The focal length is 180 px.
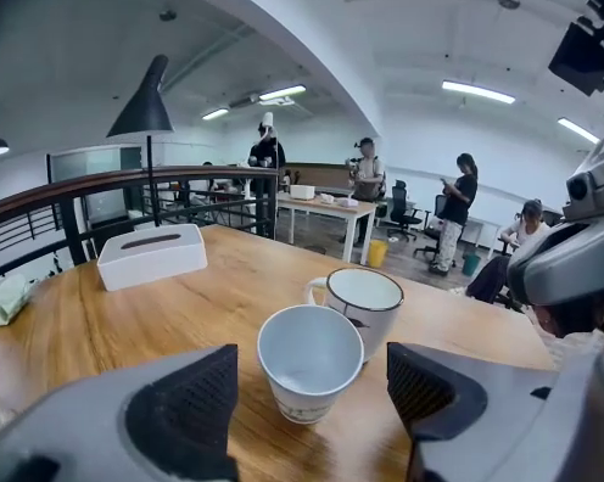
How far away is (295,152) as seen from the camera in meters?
5.042

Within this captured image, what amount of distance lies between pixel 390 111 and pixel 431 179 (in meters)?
1.802

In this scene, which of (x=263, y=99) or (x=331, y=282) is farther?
(x=263, y=99)

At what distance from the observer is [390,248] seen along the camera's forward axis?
9.280 feet

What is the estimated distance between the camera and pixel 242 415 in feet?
0.386

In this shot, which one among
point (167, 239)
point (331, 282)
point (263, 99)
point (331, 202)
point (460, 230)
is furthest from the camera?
point (263, 99)

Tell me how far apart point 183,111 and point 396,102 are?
226.16 inches

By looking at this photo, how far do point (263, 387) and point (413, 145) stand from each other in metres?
4.692

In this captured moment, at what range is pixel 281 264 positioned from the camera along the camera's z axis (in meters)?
0.406

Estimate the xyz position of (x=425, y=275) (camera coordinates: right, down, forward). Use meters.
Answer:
(1.542, 0.416, 1.980)

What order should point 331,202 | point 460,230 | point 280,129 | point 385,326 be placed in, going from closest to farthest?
point 385,326 < point 331,202 < point 460,230 < point 280,129

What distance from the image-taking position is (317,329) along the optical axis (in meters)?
0.140

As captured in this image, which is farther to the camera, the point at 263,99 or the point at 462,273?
the point at 263,99

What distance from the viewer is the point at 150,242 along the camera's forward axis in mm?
318

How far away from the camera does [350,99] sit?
2.156 metres

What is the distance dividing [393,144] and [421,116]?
0.899 m

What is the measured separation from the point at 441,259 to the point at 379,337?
2.582 meters

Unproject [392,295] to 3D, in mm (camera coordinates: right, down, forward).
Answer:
(91, 54, 166)

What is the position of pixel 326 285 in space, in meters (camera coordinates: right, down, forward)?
(0.023, 0.041, 0.166)

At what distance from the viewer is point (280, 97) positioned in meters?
3.713

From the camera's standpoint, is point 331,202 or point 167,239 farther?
point 331,202

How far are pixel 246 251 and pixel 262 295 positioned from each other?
19.4cm

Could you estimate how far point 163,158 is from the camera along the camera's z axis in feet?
14.753
